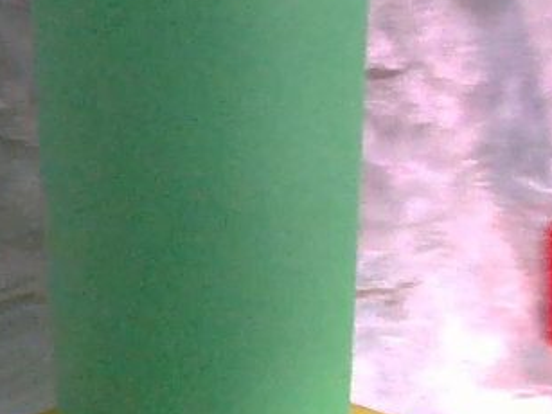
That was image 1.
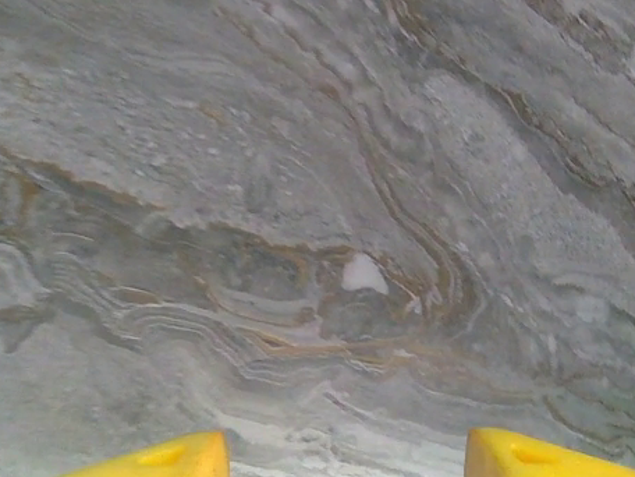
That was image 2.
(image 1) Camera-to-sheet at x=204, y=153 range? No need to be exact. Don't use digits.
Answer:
Four centimetres.
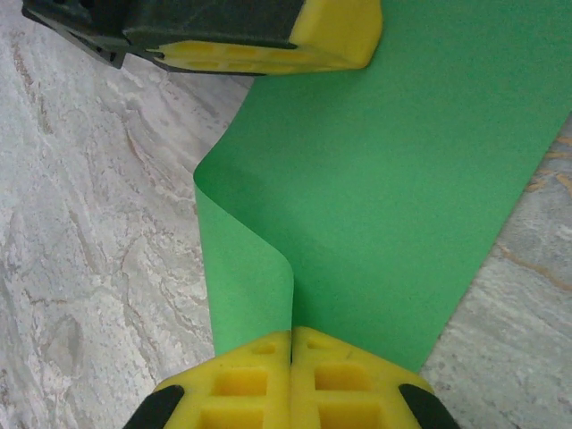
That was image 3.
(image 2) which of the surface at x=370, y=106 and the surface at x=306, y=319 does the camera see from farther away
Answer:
The surface at x=370, y=106.
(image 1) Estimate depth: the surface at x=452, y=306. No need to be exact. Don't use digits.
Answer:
Twenty-nine centimetres.
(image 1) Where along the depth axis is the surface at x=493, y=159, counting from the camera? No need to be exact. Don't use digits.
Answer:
Twenty-nine centimetres.
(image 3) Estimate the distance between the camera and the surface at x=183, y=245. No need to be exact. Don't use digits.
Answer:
Fourteen centimetres.
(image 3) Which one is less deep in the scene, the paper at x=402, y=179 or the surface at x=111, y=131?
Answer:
The paper at x=402, y=179.
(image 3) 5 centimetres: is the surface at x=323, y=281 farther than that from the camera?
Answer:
Yes.
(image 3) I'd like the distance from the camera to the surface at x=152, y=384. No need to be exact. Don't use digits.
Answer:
Fourteen centimetres.
